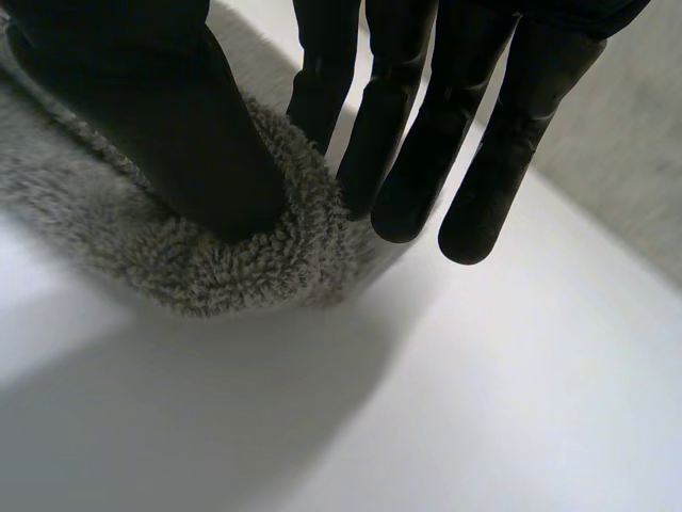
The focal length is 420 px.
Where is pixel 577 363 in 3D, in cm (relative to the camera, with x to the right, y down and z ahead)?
(22.0, 10.2, 38.3)

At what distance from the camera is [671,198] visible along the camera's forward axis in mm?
553

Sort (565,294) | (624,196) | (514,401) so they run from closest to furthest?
1. (514,401)
2. (565,294)
3. (624,196)

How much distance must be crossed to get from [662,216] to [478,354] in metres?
0.411

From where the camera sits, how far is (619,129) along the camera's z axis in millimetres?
561

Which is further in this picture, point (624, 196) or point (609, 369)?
point (624, 196)

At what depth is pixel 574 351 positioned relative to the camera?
391 millimetres

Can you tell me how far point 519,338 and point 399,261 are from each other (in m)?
0.130

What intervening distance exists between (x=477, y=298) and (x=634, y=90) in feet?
1.280

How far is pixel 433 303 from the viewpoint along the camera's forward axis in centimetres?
36.3

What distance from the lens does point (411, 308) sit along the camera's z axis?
1.147 ft

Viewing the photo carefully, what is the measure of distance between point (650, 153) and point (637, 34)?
14.9 cm

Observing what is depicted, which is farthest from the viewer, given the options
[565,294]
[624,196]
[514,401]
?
[624,196]

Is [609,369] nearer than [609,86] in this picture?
Yes

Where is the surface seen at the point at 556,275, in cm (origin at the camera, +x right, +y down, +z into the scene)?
(23.8, 2.5, 45.2)

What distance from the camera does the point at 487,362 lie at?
34.7cm

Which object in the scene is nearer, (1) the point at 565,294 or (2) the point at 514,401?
(2) the point at 514,401

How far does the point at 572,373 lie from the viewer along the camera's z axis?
373 millimetres

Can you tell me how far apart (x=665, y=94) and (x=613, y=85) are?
0.059m

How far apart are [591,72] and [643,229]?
22.8 cm

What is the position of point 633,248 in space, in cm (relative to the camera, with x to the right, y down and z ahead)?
(40.5, -0.6, 56.9)

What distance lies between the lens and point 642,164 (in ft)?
1.835

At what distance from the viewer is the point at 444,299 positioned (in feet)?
1.220
